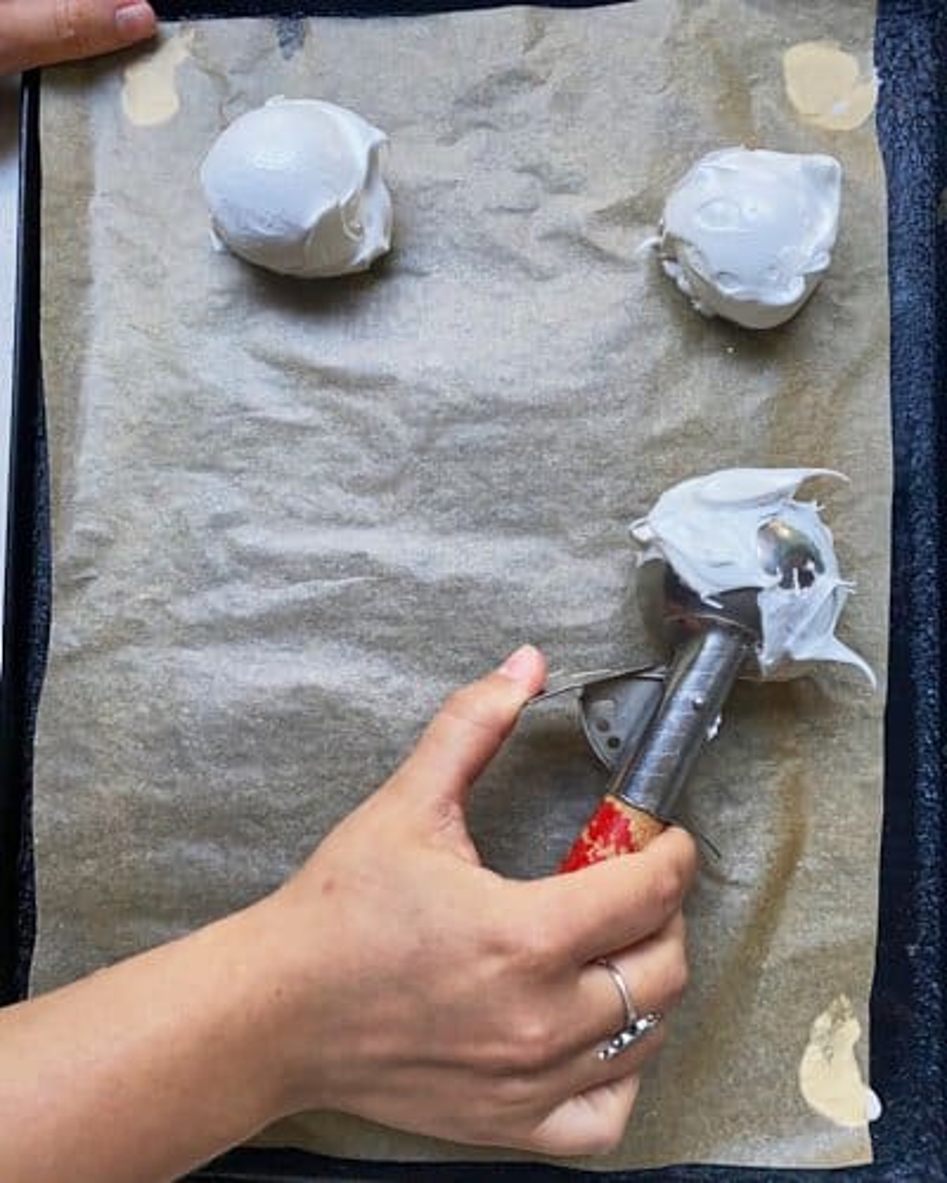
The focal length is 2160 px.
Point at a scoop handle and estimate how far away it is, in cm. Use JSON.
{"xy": [664, 748], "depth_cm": 55.9}
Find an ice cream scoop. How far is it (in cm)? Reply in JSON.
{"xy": [716, 630], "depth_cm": 56.8}
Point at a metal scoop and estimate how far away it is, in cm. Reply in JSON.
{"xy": [685, 692], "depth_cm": 56.4}
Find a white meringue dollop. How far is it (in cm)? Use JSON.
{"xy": [739, 559], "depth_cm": 56.4}
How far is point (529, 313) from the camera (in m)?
0.598
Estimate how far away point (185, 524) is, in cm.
59.8
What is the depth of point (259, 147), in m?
0.586
